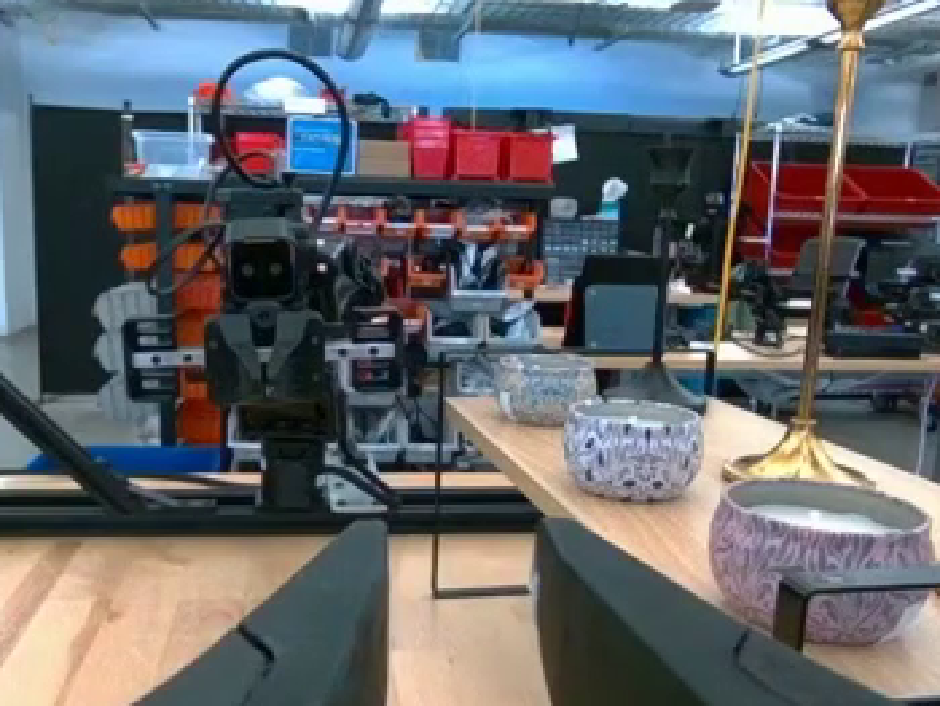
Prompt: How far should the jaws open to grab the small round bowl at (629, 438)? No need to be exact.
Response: It measures about 2 in.

